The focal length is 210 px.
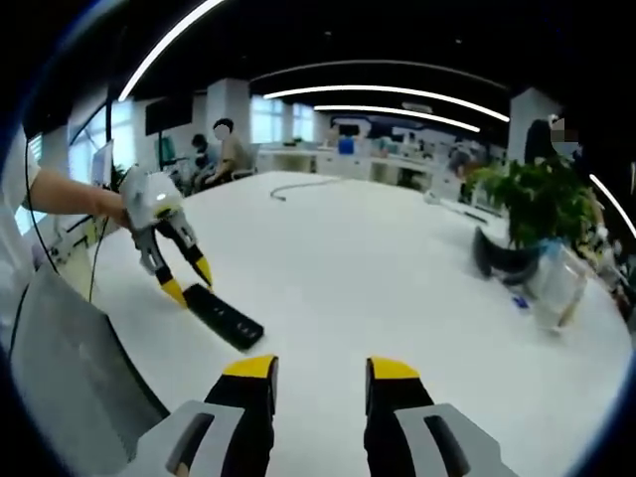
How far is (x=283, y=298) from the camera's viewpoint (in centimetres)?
30.0

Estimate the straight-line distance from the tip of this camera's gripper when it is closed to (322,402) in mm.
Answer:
101

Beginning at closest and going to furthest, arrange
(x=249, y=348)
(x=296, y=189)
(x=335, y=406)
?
(x=335, y=406), (x=249, y=348), (x=296, y=189)

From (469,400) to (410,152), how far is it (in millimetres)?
4201

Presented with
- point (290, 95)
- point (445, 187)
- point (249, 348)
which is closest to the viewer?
point (249, 348)

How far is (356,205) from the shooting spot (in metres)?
0.688

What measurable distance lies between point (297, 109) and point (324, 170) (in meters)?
3.013

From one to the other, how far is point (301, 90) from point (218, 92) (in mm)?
1969

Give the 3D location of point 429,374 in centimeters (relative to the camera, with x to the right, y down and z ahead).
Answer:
(12.9, 13.9, 19.1)

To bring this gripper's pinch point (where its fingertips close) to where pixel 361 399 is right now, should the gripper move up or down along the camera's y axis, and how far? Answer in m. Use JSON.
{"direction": "down", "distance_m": 0.091}

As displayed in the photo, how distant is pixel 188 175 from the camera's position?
6.570ft

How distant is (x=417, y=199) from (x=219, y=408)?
3.134ft

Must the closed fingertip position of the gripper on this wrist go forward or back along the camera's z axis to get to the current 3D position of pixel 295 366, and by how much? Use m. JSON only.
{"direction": "forward", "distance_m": 0.080}

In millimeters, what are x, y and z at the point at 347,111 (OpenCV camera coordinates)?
(701, -3510, 4245)

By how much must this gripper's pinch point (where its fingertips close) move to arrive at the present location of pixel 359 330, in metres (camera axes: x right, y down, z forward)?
(0.041, 0.041, 0.126)

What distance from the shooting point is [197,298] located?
0.878 ft

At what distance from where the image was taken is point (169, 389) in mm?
153

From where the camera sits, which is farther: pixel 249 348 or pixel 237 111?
pixel 237 111

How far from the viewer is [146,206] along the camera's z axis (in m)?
0.179

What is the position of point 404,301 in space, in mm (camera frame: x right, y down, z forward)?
(133, 72, 299)

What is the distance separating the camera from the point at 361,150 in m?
3.010

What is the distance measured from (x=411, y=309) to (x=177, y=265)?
435mm

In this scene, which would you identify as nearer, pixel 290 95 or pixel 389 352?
pixel 389 352

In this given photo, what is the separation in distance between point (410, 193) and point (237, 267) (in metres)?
0.872

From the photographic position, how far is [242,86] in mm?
2892

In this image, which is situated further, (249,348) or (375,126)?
(375,126)

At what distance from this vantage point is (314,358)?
0.714ft
